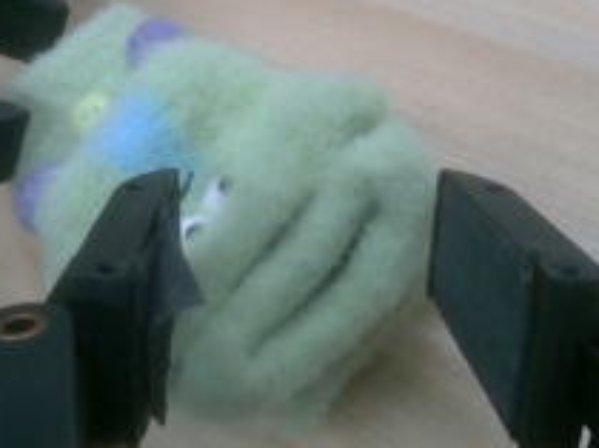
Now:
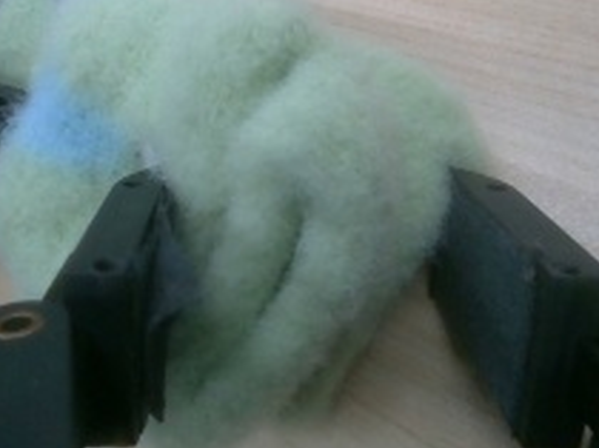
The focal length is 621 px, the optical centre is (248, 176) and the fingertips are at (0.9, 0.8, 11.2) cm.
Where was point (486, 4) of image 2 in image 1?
[468, 115]
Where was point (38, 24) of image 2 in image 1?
[96, 66]
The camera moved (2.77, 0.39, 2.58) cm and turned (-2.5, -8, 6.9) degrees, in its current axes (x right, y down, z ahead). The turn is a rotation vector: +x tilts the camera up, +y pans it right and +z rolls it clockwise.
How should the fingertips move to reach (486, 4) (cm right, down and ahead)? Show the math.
Same point in image 1: (468, 115)
Lens distortion: small
Corrected for the turn = (468, 115) rotated by (2.5, 8, -6.9) degrees = (561, 50)
Disparity in x = 561 − 486 = 75 px
Pixels from centre = 561 − 248 = 313 px
Depth = (focal length × move right − pixels from centre × move ahead) ÷ disparity = (621 × 2.77 − 313 × 2.58) ÷ 75 = (1720.17 − 807.54) ÷ 75 = 912.63 ÷ 75 = 12.2 cm
Right of the camera = (x − centre x) × depth ÷ focal length = (486 − 248) × 12.2 ÷ 621 = 4.7 cm
Down from the camera = (y − centre y) × depth ÷ focal length = (4 − 176) × 12.2 ÷ 621 = -3.4 cm
Offset = (right, down, depth) − fingertips = (4.7, -3.4, 12.2) − (0.9, 0.8, 11.2) = (3.8, -4.2, 1.0) cm
If I closed now, would that point be between the fingertips? no
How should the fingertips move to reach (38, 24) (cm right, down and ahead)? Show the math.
Same point in image 1: (96, 66)
Lens distortion: small
Corrected for the turn = (96, 66) rotated by (2.5, 8, -6.9) degrees = (171, 55)
Disparity in x = 171 − 38 = 133 px
Pixels from centre = 171 − 248 = -77 px
Depth = (focal length × move right − pixels from centre × move ahead) ÷ disparity = (621 × 2.77 − (-77) × 2.58) ÷ 133 = (1720.17 − (-198.66)) ÷ 133 = 1918.83 ÷ 133 = 14.4 cm
Right of the camera = (x − centre x) × depth ÷ focal length = (38 − 248) × 14.4 ÷ 621 = -4.9 cm
Down from the camera = (y − centre y) × depth ÷ focal length = (24 − 176) × 14.4 ÷ 621 = -3.5 cm
Offset = (right, down, depth) − fingertips = (-4.9, -3.5, 14.4) − (0.9, 0.8, 11.2) = (-5.8, -4.3, 3.2) cm
If I closed now, would that point be between the fingertips? no
